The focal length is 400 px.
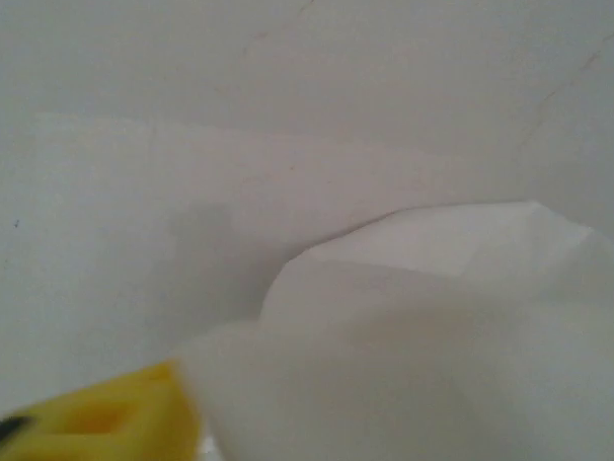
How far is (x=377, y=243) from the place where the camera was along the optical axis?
22.2cm

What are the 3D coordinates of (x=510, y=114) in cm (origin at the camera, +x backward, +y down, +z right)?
(-24.8, -7.3, 12.8)

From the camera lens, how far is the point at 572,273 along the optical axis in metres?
0.262

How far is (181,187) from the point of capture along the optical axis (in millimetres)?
200

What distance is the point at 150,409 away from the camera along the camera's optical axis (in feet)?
0.220

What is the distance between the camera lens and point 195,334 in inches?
7.97

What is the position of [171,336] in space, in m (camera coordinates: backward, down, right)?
(-0.200, 0.053, -0.068)

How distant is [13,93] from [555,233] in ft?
1.024

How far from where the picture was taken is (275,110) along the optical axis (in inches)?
8.31

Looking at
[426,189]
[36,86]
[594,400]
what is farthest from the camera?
[594,400]

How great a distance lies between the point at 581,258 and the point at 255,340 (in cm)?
21.9

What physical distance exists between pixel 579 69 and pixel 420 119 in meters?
0.125

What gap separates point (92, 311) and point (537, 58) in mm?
299

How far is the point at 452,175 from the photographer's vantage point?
0.238 m

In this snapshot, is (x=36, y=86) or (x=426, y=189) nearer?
(x=36, y=86)

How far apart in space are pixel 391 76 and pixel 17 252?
0.213 meters

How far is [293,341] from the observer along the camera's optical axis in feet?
0.706

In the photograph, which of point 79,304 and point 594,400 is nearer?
point 79,304

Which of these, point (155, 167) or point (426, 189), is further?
point (426, 189)

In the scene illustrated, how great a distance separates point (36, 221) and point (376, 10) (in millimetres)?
209

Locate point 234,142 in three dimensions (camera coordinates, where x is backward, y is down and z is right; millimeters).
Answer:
(-206, -46, -38)

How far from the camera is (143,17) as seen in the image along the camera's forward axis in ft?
0.636

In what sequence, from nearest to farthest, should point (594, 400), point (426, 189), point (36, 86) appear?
1. point (36, 86)
2. point (426, 189)
3. point (594, 400)
